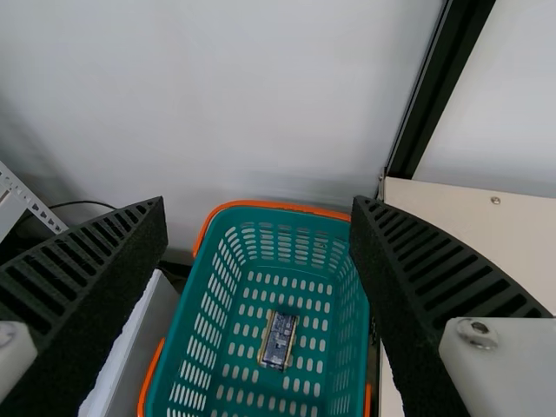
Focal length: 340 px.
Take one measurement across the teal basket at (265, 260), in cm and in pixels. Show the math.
True span ≈ 26.3 cm
Opposite edges: (177, 310), (368, 318)
Span in pixels = √((368 − 177)² + (318 − 310)²) = 191 px
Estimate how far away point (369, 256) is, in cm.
11.3
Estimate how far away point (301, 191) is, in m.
0.741
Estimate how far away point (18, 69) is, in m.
0.595
